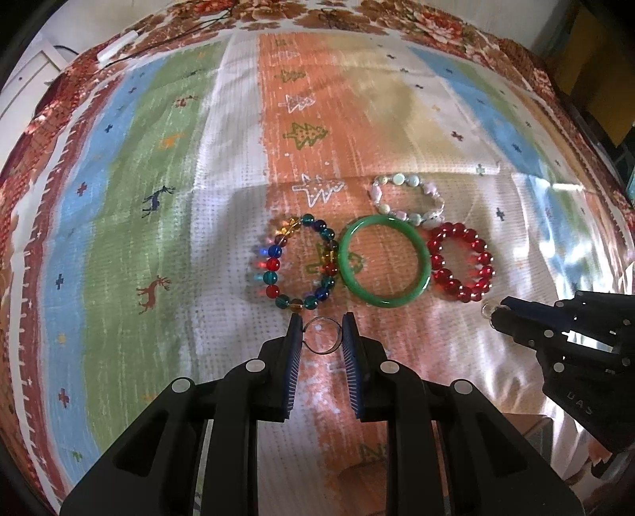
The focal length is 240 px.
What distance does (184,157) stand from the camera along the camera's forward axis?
0.624 ft

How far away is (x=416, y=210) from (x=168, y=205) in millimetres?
212

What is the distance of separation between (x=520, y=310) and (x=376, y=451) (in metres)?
0.138

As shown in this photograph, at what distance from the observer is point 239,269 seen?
6.36 inches

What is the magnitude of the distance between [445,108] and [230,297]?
13.90 inches

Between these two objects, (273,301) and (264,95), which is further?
(264,95)

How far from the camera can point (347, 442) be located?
5.11 inches

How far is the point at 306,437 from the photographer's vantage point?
0.419 ft

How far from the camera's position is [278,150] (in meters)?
0.203

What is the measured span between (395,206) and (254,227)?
11.4cm

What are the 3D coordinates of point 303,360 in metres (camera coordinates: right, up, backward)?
(-0.012, -0.062, -0.146)

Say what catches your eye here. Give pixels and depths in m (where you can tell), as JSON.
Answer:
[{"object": "green bangle", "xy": [385, 265]}, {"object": "red bead bracelet", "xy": [462, 261]}, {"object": "multicoloured bead bracelet", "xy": [302, 261]}, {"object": "patterned cloth", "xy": [158, 199], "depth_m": 0.172}, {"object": "thin metal ring", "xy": [323, 337]}, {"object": "pale stone bracelet", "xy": [408, 201]}]

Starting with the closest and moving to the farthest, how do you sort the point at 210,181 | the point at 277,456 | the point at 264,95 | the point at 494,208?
the point at 277,456
the point at 210,181
the point at 494,208
the point at 264,95

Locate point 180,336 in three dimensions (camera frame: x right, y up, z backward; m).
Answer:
(-0.096, -0.050, -0.140)

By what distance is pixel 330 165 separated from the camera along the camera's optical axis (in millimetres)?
203

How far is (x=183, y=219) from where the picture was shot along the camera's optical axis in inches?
6.64

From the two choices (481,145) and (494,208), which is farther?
(481,145)

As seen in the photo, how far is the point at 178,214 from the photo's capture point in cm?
17.0
